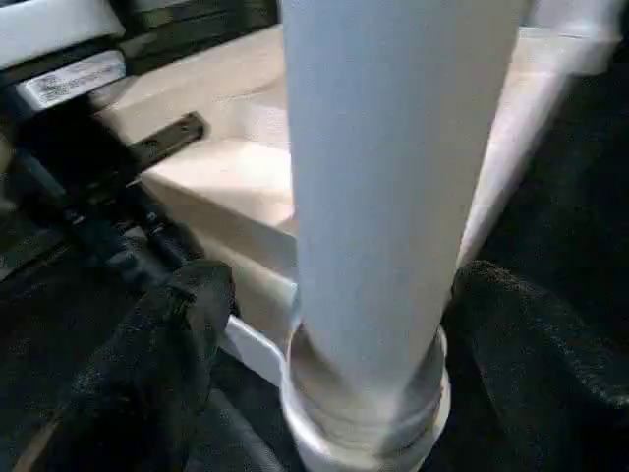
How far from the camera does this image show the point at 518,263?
22.7 centimetres

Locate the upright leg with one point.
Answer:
(382,197)
